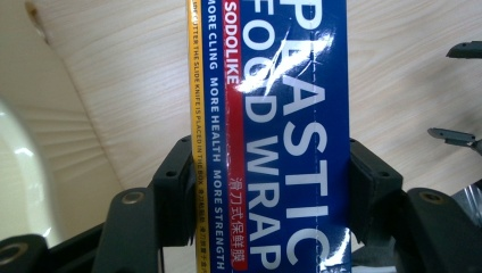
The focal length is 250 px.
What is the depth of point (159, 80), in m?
0.268
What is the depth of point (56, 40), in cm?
24.4
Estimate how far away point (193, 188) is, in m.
0.080
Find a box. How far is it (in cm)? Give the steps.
Location: (268, 61)
Edge pixels: (192, 137), (348, 134)
Span in pixels = √((348 − 192)² + (137 − 134)²) = 156 px
Real span ≈ 5.3 cm
Distance from the camera = focal length × real span ÷ span in pixels = 250 × 5.3 ÷ 156 = 8.5 cm
